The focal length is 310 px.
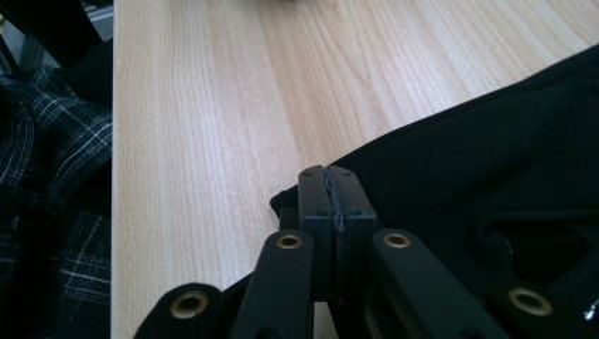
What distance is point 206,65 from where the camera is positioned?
0.165m

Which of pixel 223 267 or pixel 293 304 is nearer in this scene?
pixel 293 304

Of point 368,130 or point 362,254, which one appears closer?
point 362,254

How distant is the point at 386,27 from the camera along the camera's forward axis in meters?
0.162

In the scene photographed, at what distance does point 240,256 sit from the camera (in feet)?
0.405

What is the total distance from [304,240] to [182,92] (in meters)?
0.122

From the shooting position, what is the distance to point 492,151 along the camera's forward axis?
110mm

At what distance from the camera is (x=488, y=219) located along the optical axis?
0.329 feet

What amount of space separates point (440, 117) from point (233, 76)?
103 millimetres

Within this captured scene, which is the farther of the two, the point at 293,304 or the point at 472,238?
the point at 472,238

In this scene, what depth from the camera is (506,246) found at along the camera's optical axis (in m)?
0.097

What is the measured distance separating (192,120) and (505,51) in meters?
0.157

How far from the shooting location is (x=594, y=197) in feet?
0.329

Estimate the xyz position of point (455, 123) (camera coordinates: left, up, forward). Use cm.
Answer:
(-6.4, 1.9, 12.4)

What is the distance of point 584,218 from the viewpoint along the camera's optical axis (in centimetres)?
9.8

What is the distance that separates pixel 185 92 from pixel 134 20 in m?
0.070

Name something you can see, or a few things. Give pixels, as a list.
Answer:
- plaid sleeve (50,212)

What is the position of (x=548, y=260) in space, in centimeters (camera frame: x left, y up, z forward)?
(-7.8, -2.8, 9.4)
